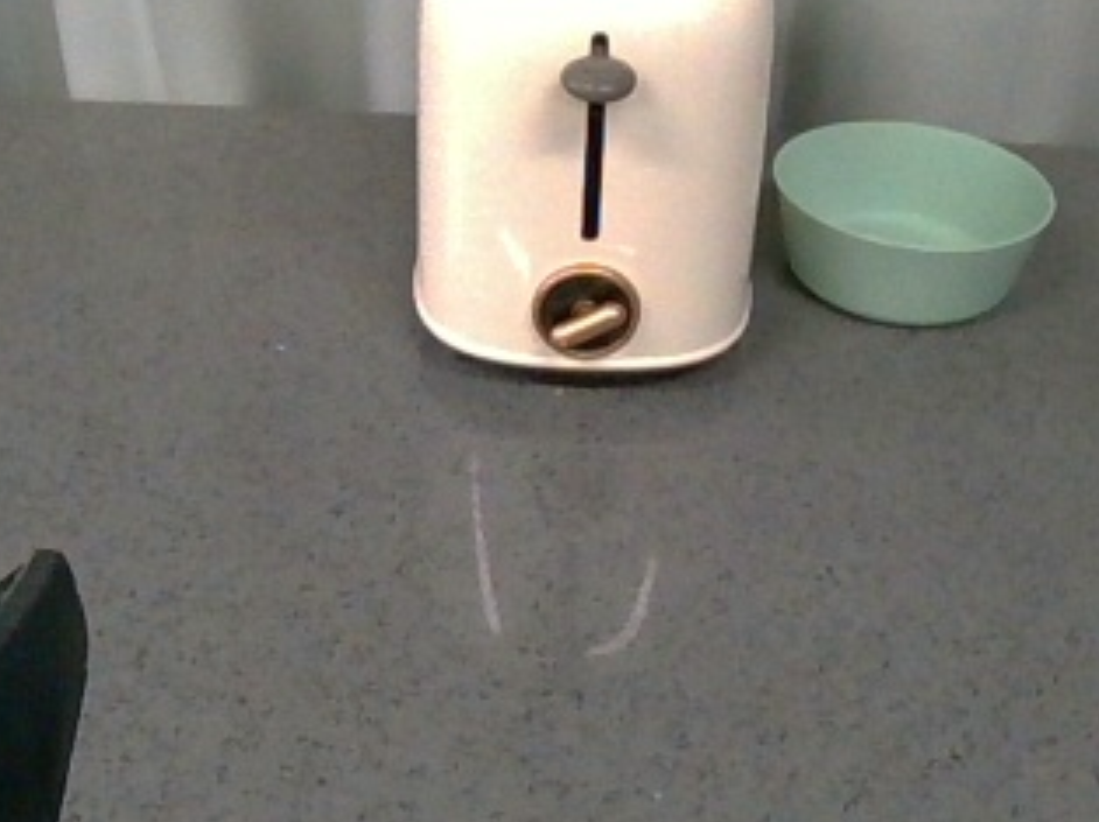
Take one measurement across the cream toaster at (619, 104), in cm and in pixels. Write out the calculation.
Real size ≈ 12.5 cm
Endpoints: (417, 101), (764, 107)
Size in the image = √((764 − 417)² + (107 − 101)²) = 347 px
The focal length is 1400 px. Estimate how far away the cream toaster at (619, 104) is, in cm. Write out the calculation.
Distance from the camera = focal length × real size ÷ size in the image = 1400 × 12.5 ÷ 347 = 50.4 cm
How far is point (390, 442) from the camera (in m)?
0.52
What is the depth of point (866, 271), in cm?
58.1
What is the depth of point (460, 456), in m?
0.52
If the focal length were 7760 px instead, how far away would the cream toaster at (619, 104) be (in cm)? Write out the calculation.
Distance from the camera = focal length × real size ÷ size in the image = 7760 × 12.5 ÷ 347 = 279.5 cm
